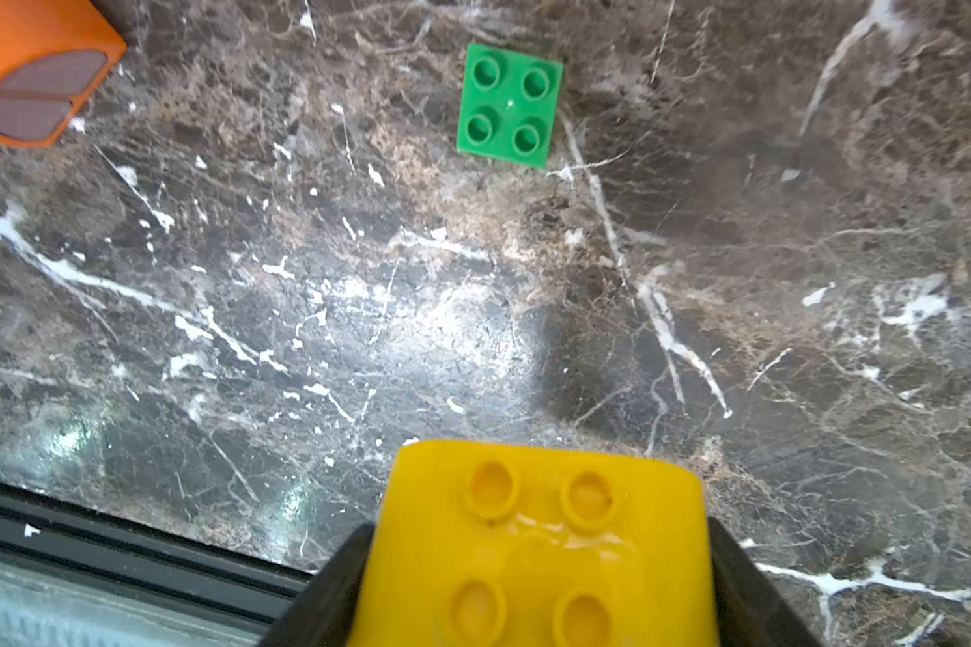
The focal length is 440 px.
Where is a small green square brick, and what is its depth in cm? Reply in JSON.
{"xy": [509, 104], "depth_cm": 14.5}
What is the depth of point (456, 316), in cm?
21.4
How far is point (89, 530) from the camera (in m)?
0.274
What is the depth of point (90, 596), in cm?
28.9
